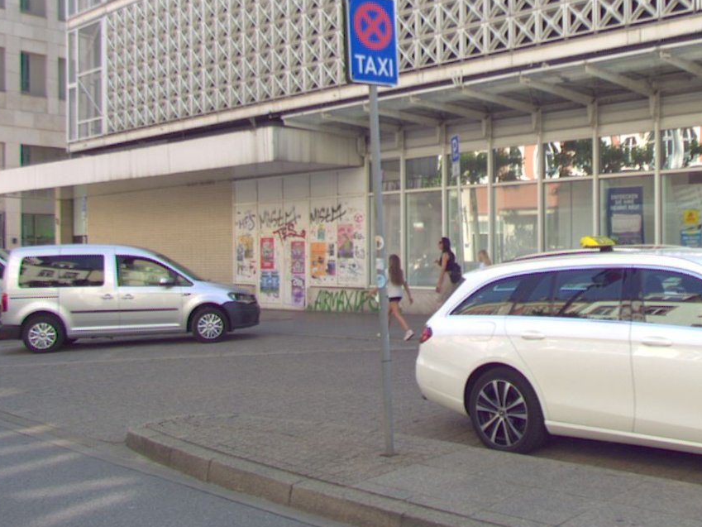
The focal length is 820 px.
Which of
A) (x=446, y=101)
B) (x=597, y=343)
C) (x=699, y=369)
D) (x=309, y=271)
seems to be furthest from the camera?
(x=309, y=271)

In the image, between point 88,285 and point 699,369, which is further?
point 88,285

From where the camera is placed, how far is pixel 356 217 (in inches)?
803

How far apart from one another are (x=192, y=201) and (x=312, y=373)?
16.1 metres

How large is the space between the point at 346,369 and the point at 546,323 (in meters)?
5.26

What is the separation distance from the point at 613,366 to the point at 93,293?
36.2ft

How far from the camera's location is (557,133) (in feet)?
52.8

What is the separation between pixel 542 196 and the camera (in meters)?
18.9

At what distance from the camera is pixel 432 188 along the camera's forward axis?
21.4 metres

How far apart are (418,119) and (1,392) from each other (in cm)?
1010

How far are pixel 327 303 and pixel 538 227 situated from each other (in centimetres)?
659

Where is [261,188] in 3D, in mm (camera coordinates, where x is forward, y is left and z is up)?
(23284, 2398, 2018)

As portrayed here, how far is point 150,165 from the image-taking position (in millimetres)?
22357

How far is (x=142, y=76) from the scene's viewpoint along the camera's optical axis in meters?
26.1

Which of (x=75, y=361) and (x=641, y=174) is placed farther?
(x=641, y=174)

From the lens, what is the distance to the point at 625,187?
1502 cm

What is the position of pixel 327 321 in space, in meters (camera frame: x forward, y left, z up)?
(18.40, 0.48, -1.23)

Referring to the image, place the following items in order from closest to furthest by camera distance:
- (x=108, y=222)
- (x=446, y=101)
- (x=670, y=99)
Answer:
(x=670, y=99) → (x=446, y=101) → (x=108, y=222)

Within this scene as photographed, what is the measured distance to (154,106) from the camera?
25442 millimetres

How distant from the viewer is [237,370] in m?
11.4

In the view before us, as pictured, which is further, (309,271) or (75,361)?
(309,271)

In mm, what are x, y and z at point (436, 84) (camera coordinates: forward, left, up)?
(17282, -1816, 3663)

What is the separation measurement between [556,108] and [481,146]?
6.62ft
